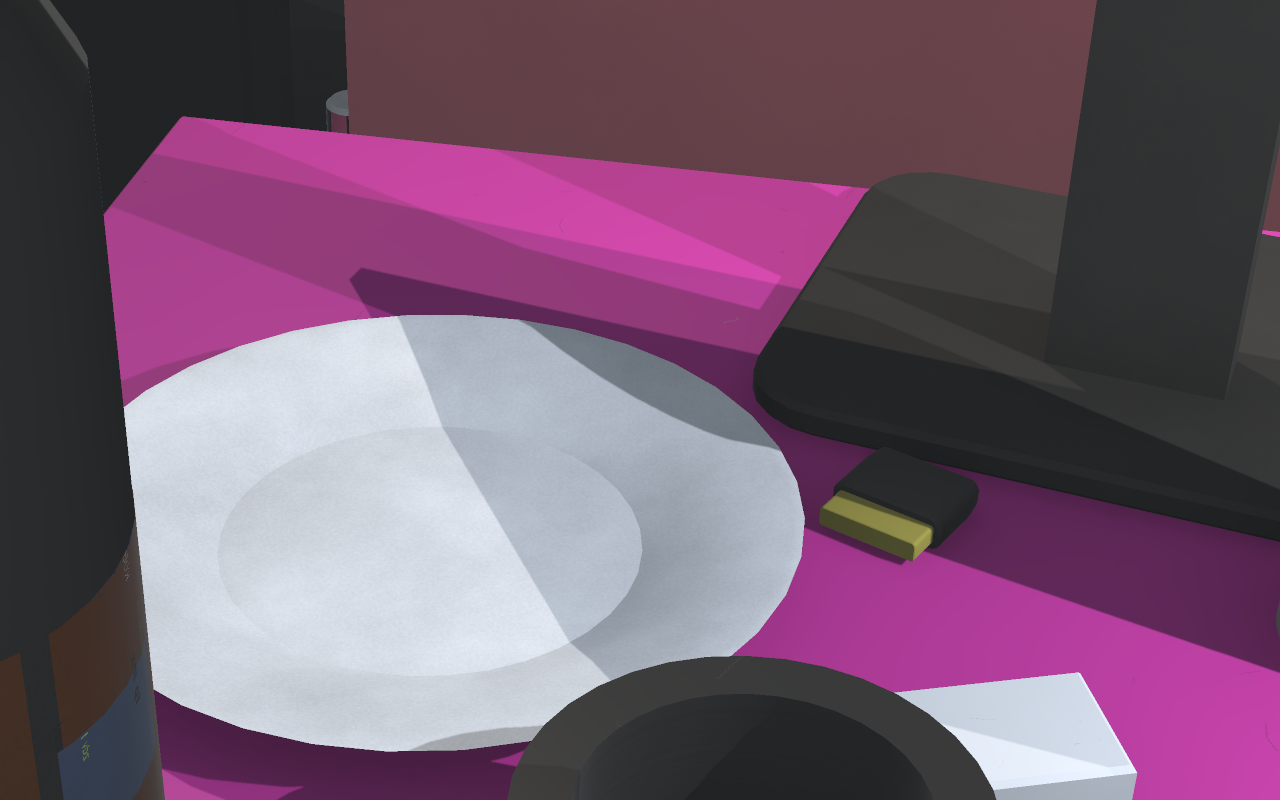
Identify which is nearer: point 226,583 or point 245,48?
point 226,583

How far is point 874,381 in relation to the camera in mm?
693

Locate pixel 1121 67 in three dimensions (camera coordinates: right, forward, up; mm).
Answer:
(136, 650, 94)

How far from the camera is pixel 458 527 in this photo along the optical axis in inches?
24.93

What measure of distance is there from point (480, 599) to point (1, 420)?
0.952 feet

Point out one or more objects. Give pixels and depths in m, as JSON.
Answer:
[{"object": "plug", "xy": [899, 503], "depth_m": 0.639}, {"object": "plate", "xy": [445, 528], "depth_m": 0.633}]

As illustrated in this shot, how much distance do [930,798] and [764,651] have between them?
0.119m

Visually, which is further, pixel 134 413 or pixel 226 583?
pixel 134 413

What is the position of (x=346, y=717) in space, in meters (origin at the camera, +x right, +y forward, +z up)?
(-0.070, 0.549, -0.076)

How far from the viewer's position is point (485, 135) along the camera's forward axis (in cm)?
112.3

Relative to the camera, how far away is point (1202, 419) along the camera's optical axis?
2.235 ft

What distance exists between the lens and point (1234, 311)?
26.56 inches

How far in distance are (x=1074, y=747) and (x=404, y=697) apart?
0.527 ft

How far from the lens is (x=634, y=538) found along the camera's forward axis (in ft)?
2.072

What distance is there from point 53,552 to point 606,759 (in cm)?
18.3

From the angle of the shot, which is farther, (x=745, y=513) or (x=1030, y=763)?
(x=745, y=513)

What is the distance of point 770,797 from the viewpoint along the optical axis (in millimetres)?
524

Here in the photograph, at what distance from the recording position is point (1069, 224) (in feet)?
2.230
